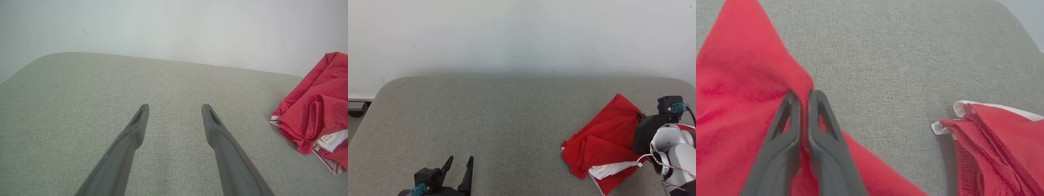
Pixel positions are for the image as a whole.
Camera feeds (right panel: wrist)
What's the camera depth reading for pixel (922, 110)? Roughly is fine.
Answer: About 11in
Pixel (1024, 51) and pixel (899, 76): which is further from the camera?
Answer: Pixel (1024, 51)
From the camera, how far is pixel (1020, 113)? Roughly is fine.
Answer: About 11in
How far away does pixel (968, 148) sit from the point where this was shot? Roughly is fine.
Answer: About 9in
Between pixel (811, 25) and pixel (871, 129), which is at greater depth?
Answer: Pixel (811, 25)
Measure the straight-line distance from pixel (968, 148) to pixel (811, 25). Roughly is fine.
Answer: About 8in
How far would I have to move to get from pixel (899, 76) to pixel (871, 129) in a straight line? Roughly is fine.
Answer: About 3in
